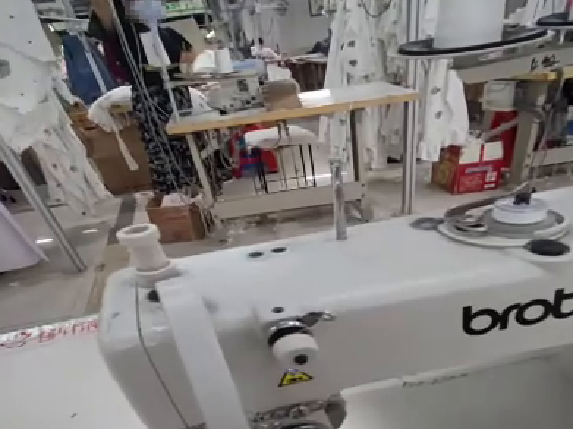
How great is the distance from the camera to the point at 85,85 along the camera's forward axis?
6.572m

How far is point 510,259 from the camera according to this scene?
18.1cm

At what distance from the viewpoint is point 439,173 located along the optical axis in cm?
297.8

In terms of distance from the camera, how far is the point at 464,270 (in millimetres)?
180

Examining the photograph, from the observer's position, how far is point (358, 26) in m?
2.656

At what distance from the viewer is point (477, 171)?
2836 millimetres

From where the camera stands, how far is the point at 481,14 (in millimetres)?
424

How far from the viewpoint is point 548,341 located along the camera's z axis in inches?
7.35

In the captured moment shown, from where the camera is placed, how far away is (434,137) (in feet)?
8.666
